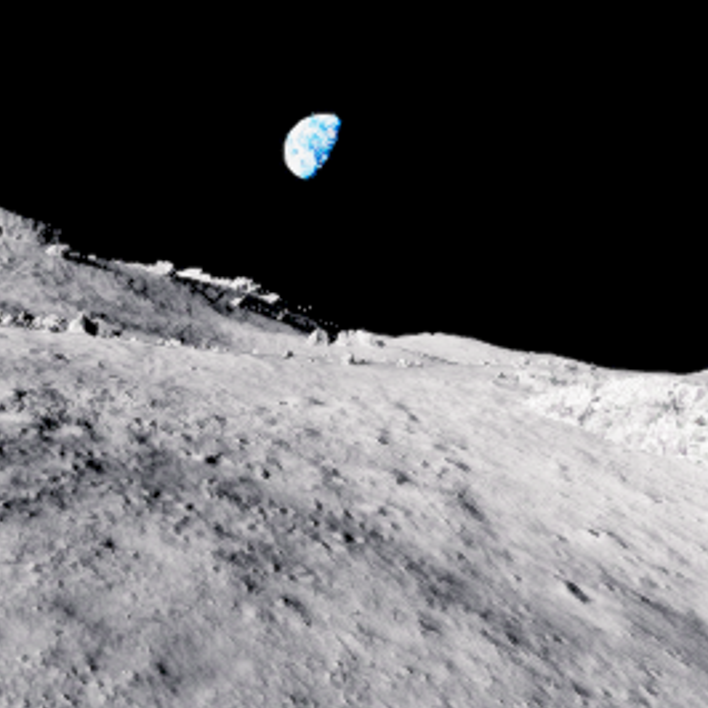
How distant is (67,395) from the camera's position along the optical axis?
2468 centimetres

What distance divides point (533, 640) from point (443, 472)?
9512 mm

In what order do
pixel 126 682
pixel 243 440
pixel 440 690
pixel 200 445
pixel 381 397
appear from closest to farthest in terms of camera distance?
pixel 126 682
pixel 440 690
pixel 200 445
pixel 243 440
pixel 381 397

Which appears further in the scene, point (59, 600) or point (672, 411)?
point (672, 411)

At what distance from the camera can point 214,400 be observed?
92.4ft

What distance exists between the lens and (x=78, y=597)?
11261mm

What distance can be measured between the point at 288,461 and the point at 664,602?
905 centimetres

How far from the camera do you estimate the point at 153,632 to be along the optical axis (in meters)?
10.8

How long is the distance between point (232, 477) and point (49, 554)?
20.3ft

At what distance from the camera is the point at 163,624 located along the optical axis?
11.1 m

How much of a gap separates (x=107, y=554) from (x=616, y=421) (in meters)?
19.2

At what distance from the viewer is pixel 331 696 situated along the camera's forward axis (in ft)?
34.2

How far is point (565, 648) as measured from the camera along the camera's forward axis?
506 inches

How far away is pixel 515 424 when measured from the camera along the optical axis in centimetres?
2952

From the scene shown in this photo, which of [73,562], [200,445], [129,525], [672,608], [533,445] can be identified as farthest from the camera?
[533,445]

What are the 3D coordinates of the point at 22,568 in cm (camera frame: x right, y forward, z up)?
(-413, 1174, -262)

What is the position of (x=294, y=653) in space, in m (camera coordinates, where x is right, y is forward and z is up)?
(-0.67, 11.21, -3.59)

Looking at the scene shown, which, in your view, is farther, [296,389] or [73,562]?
[296,389]

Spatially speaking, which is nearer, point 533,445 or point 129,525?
point 129,525

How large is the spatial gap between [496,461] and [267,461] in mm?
7061

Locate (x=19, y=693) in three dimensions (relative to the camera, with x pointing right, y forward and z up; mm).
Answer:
(-3120, 8989, -3148)

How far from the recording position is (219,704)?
968 cm

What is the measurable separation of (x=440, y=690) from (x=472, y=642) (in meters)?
1.56
